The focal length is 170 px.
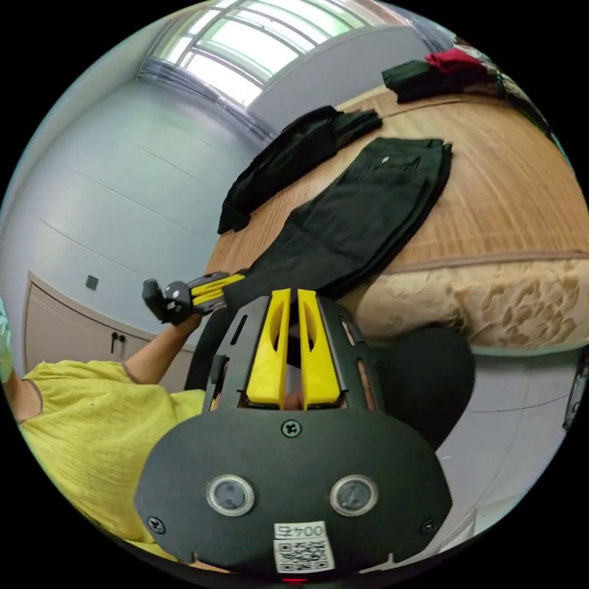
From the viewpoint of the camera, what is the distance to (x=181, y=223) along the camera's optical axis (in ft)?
4.02

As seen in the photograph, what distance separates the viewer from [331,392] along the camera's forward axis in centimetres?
6.1

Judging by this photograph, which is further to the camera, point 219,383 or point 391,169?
point 391,169

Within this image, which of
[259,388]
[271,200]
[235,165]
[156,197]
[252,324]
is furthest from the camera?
[235,165]

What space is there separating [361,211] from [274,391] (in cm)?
33.8

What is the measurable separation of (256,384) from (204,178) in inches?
77.37

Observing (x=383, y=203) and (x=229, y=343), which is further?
(x=383, y=203)

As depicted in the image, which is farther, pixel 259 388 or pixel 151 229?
pixel 151 229

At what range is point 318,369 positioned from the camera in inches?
2.73

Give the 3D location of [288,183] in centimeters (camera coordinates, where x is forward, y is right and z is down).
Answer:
(65.4, -2.7, -51.3)

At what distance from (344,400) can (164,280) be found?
1558 mm

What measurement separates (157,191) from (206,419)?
1.80 meters

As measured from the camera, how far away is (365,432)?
0.04m

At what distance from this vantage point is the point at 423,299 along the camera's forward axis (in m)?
0.21

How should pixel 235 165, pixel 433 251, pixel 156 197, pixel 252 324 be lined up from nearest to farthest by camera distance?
pixel 252 324 → pixel 433 251 → pixel 156 197 → pixel 235 165

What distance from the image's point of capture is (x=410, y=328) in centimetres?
23.7

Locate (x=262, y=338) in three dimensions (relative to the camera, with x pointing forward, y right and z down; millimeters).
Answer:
(83, -16, 19)

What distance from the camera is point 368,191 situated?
0.971ft

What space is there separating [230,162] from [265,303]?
218.8 cm

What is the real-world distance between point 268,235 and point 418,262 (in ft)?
1.67

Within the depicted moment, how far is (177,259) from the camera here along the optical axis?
1.23m

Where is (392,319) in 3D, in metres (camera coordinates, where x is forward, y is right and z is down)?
(0.252, 0.162, 0.033)

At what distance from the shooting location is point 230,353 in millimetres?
74
